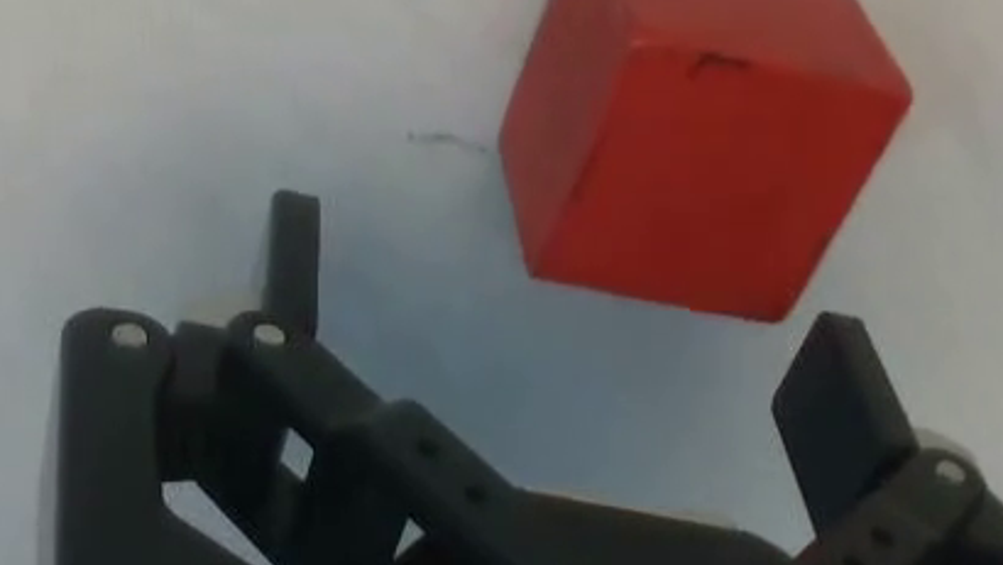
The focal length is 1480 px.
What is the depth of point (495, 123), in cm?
29.5
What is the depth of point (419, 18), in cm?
27.9
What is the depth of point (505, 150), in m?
0.29
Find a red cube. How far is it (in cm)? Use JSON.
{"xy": [710, 99], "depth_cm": 23.6}
